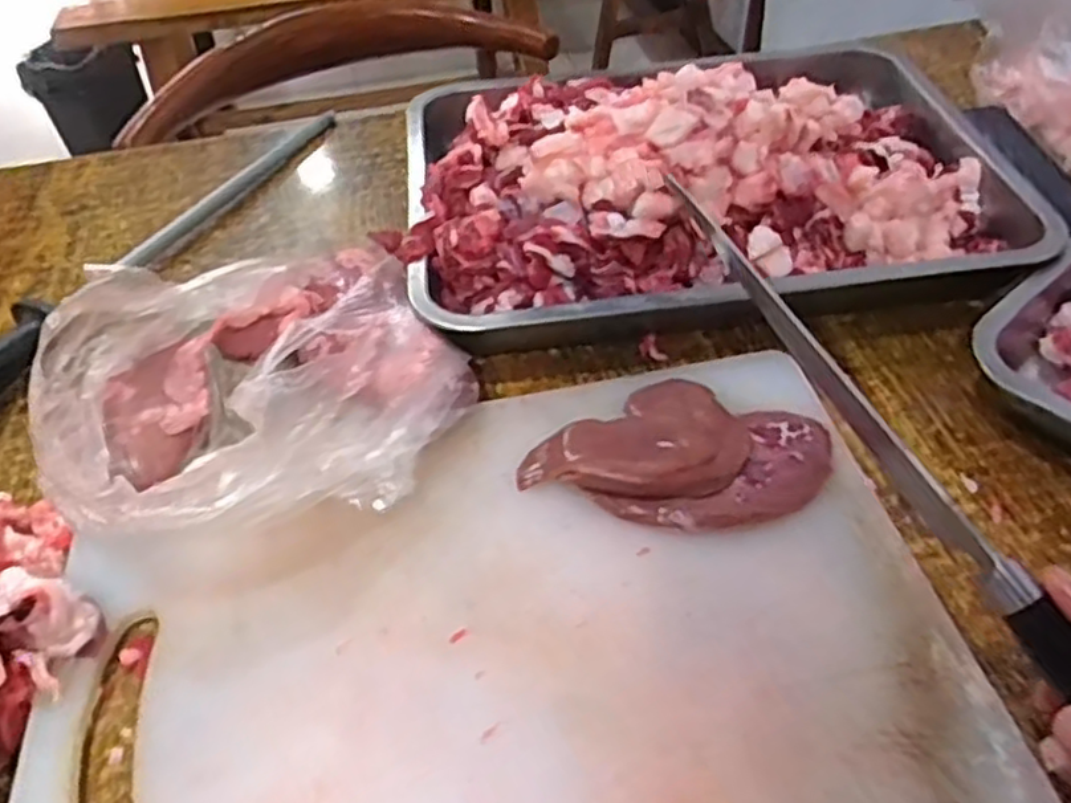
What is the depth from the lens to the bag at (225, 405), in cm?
45.3
